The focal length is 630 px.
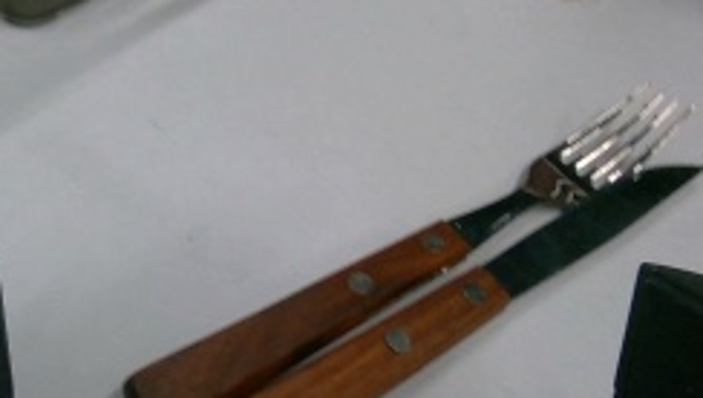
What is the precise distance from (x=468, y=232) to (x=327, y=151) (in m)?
0.051

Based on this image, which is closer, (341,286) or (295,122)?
(341,286)

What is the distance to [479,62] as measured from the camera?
0.263 metres

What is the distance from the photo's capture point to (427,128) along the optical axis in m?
0.224

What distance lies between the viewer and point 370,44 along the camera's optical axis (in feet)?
0.829

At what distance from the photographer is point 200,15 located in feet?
0.782

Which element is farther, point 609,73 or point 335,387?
point 609,73

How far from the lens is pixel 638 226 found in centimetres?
21.6

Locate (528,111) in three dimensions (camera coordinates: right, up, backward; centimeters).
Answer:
(6.4, 3.2, -24.7)

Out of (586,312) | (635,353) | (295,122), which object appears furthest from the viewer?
(295,122)

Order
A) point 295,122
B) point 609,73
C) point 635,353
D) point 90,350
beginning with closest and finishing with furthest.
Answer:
point 635,353 < point 90,350 < point 295,122 < point 609,73

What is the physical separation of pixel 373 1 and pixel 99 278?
0.586 ft

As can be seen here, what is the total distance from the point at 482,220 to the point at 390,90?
6.7 cm

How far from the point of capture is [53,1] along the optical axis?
21.1 cm

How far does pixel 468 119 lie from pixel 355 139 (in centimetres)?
4.6

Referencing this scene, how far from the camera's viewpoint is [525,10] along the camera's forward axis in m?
0.302

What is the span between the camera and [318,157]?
201 millimetres

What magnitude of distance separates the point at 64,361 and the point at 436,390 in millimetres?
88

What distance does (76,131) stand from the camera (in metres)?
0.181

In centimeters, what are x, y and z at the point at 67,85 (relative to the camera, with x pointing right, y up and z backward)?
(-9.2, 3.7, -19.4)

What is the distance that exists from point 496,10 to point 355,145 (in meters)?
0.126

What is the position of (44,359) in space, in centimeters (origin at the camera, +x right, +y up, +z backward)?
(-6.9, -3.6, -13.1)

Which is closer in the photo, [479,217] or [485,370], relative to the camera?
[485,370]
